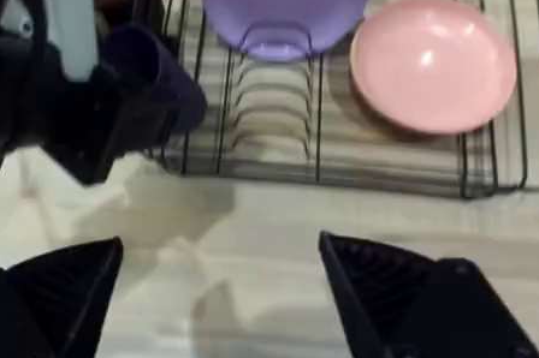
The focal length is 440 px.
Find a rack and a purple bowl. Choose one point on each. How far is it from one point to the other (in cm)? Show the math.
Rack: at (290, 129), depth ~ 51.0 cm
Purple bowl: at (279, 27), depth ~ 50.6 cm
Offset in the image plane ~ 11.8 cm
Depth offset = 51.0 - 50.6 = 0.4 cm
Total distance = sqrt(offset in the image plane**2 + depth offset**2) = sqrt(11.8**2 + 0.4**2) = 11.8 cm
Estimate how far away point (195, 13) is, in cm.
55.4
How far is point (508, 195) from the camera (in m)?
0.48
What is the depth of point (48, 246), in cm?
48.3
